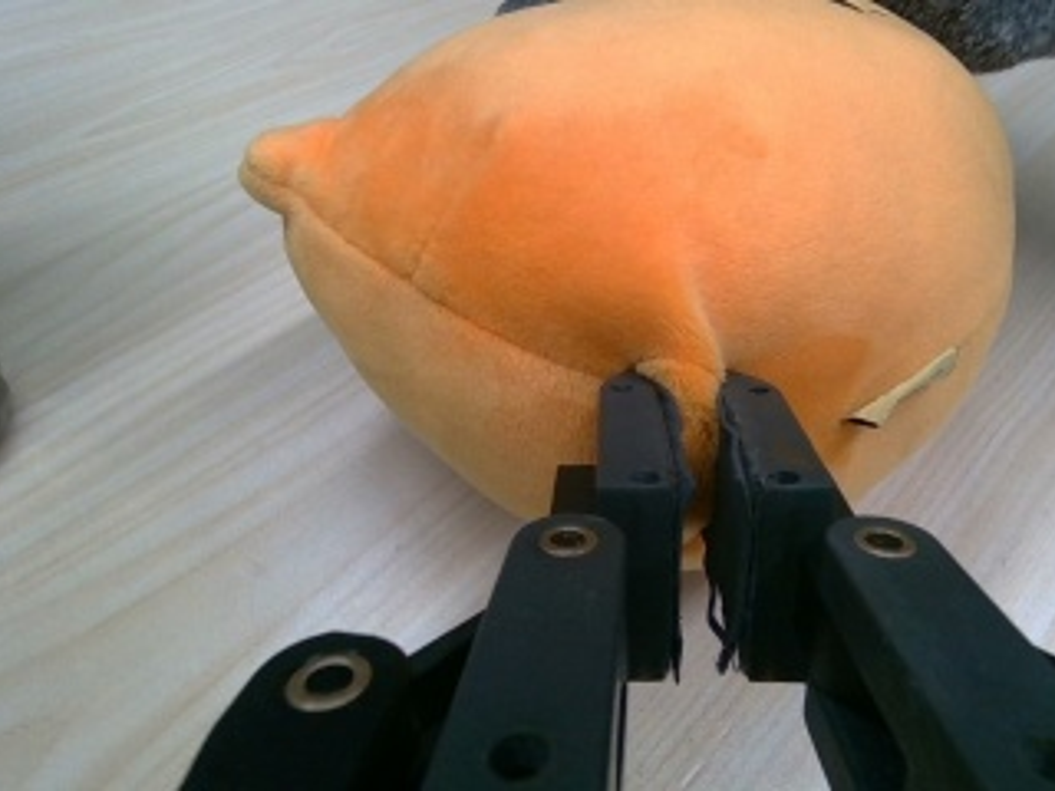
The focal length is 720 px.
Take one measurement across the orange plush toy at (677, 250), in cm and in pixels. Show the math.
True size ~ 12.3 cm
Edges: (297, 274), (1011, 230)
Size in the image = sqrt((1011 - 297)**2 + (274 - 230)**2) = 715 px
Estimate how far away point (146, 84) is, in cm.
27.3
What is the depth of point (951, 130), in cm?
11.3
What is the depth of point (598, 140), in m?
0.097
